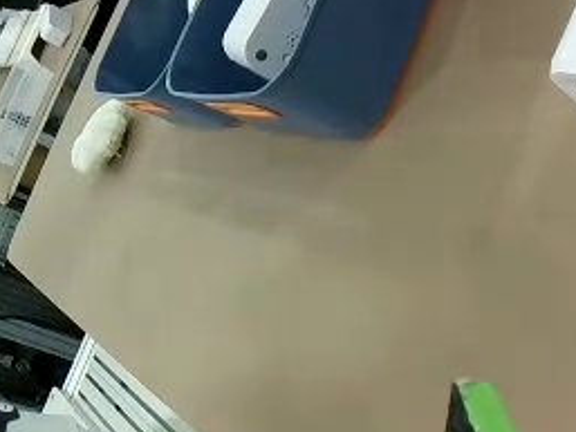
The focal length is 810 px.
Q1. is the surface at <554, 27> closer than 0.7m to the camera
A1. Yes

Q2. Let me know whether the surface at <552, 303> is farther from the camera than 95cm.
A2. No

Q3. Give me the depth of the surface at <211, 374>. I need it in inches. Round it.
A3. 25in

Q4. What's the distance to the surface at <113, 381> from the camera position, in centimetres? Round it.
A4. 113cm

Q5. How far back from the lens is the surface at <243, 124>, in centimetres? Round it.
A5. 74cm

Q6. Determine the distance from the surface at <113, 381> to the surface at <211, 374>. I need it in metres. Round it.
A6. 0.55m

